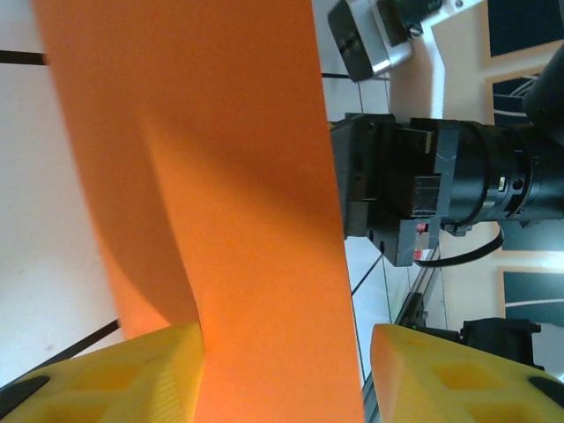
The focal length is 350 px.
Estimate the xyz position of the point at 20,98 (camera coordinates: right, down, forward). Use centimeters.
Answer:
(-8.5, -3.8, 11.3)

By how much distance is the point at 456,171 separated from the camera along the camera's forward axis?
175 mm

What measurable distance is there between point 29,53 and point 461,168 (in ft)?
0.62

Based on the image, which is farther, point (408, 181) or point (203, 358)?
point (408, 181)

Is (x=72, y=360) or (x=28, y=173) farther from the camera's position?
(x=28, y=173)

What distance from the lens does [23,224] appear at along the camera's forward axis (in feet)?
0.37

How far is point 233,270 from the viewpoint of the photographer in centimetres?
9.9

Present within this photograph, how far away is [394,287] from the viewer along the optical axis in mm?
446

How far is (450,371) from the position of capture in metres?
0.07

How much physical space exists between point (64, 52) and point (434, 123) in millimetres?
144

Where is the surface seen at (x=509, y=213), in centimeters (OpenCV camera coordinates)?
(12.5, 0.0, 18.8)

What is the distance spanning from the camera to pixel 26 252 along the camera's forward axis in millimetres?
113

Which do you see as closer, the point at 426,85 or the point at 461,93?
the point at 426,85

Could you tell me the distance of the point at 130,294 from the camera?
132mm

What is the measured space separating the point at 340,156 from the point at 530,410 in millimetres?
130

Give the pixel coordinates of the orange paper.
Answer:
(220, 176)

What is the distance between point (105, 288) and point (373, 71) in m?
0.16

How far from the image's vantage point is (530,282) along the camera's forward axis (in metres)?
0.65
